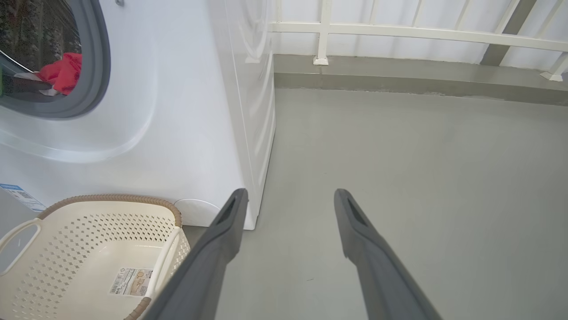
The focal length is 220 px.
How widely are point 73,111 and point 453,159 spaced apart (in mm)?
965

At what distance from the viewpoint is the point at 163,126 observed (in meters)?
0.305

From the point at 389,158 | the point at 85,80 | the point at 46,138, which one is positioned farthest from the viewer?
the point at 389,158

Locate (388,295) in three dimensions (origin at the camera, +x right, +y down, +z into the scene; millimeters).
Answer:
(30, 34, 62)

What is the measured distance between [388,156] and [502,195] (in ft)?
1.087

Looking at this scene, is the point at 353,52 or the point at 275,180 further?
the point at 353,52

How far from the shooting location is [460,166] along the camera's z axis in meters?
0.686

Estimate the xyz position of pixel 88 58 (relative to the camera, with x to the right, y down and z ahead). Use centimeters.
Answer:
(-23.9, -14.7, 25.8)

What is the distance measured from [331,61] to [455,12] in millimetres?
607

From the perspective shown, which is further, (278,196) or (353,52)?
(353,52)

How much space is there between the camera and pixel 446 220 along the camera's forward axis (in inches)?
21.66

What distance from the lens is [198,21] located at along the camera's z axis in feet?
0.686

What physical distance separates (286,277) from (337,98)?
2.694 feet

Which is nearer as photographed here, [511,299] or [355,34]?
[511,299]

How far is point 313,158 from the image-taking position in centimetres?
71.5

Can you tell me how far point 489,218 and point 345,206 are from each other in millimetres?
694

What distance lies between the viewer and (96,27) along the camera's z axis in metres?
0.233

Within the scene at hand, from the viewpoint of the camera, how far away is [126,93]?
29.2 centimetres

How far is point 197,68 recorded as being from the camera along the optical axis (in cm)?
24.3

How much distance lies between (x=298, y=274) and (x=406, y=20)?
1239 millimetres

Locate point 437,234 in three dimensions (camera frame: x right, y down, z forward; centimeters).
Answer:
(37.7, 14.1, 52.3)

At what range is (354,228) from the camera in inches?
3.30

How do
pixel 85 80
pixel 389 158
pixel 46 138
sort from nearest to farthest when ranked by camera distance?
pixel 85 80
pixel 46 138
pixel 389 158
